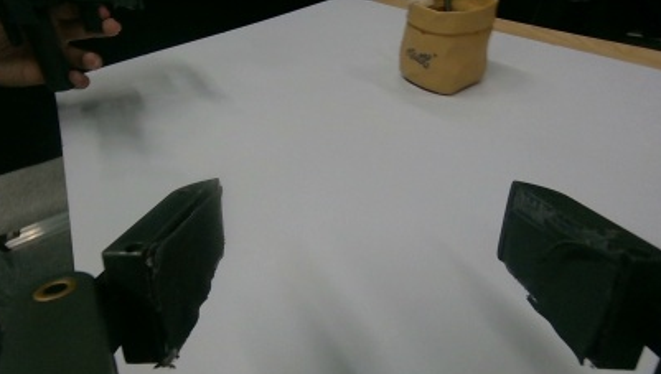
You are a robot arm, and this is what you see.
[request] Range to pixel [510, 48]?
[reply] 0.410 metres
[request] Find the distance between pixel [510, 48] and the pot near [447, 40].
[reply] 0.147 metres
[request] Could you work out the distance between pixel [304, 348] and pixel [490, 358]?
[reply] 0.087 metres
